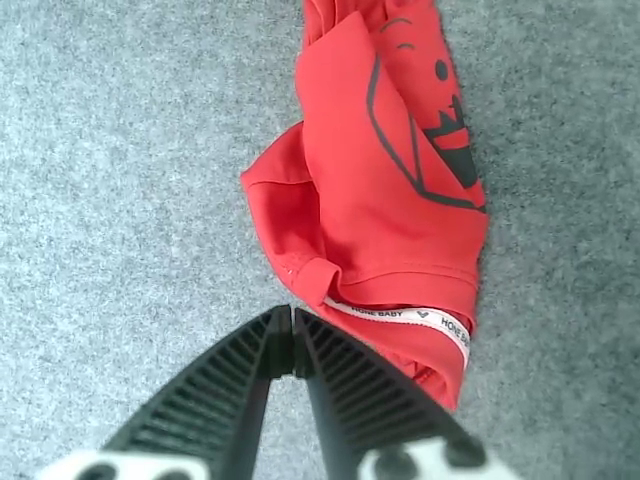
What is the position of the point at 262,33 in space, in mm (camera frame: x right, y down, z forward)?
(-33, -124, 270)

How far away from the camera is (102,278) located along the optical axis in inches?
11.38

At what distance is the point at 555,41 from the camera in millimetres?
249

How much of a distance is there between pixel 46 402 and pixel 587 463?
13.13 inches

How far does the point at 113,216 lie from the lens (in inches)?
11.28

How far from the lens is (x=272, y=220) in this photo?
0.731ft

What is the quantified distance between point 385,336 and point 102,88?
0.754ft

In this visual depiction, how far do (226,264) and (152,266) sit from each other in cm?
4.8

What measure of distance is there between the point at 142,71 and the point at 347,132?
152mm

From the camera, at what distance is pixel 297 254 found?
0.681 ft

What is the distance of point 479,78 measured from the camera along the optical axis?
0.834 feet

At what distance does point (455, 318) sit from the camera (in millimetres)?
219

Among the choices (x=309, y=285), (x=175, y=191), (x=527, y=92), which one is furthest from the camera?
(x=175, y=191)

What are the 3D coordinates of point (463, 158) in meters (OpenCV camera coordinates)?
(0.076, -0.043, 0.237)

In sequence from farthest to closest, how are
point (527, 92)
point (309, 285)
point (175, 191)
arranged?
point (175, 191) → point (527, 92) → point (309, 285)

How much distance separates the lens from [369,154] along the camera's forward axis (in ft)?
0.681

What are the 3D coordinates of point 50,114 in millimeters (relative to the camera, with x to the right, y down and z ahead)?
(-171, -81, 290)

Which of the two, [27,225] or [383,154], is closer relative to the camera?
[383,154]

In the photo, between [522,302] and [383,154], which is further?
[522,302]

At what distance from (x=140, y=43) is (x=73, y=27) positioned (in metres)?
0.047

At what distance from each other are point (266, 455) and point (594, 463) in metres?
0.189

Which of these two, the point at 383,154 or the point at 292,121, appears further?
the point at 292,121

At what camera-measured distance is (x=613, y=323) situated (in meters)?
0.250
